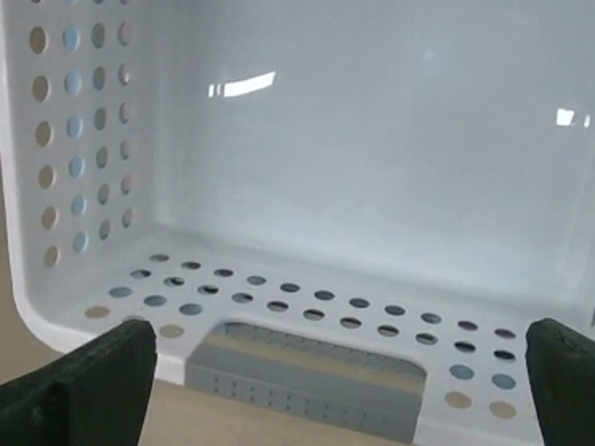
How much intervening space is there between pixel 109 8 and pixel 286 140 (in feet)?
0.27

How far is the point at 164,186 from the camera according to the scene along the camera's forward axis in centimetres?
28.6

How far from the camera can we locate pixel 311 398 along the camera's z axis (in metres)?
0.20

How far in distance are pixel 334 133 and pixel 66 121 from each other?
100mm

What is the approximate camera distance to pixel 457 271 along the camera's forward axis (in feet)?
0.84

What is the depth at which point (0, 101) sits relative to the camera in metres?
0.20

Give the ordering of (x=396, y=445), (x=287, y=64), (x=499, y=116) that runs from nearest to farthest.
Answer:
(x=499, y=116)
(x=287, y=64)
(x=396, y=445)

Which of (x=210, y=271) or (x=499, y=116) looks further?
(x=210, y=271)

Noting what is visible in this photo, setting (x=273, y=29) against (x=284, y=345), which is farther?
(x=273, y=29)

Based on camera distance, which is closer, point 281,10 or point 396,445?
point 281,10

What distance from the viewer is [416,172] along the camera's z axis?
253 millimetres

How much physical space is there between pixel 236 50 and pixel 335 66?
0.04 meters

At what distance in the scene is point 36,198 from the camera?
0.22m

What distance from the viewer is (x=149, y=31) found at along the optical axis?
259 millimetres

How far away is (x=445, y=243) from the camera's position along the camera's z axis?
0.26m

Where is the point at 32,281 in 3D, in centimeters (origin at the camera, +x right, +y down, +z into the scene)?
(-9.1, 2.0, 22.3)

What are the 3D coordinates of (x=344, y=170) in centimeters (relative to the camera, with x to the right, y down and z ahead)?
(2.0, -2.1, 26.2)

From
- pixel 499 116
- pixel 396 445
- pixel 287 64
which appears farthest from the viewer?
pixel 396 445

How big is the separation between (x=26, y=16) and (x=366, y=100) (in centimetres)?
12.2

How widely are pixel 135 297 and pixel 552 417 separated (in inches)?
6.46

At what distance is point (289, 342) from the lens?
0.749ft

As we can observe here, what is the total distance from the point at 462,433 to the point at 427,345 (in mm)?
44

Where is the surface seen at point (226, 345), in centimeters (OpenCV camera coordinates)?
(-2.5, 4.3, 22.2)
